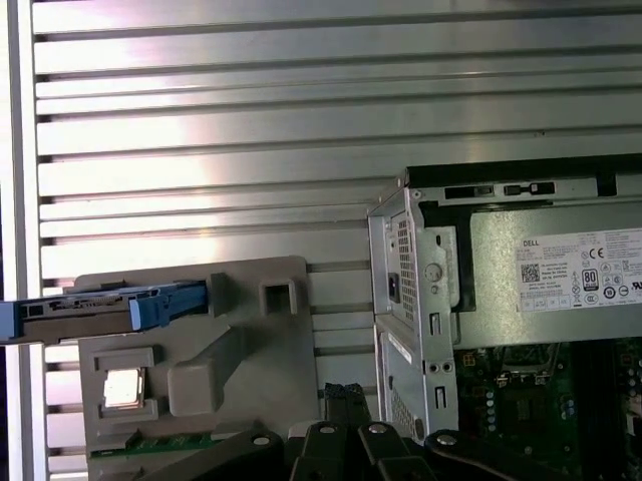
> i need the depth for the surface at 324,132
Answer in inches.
Somewhere near 15.0 inches.
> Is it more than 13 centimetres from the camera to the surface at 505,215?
Yes.
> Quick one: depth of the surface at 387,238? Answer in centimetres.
Roughly 35.4 centimetres.
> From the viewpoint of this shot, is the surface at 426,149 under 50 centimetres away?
Yes.
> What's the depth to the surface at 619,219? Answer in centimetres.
22.2 centimetres or so.
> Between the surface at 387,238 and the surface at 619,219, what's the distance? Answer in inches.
Somewhere around 6.8 inches.
